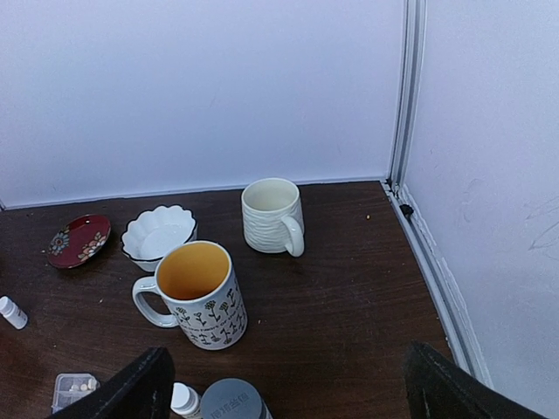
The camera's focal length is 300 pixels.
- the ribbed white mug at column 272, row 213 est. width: 3.6 in
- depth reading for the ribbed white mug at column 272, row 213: 16.8 in
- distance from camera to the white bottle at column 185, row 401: 9.5 in
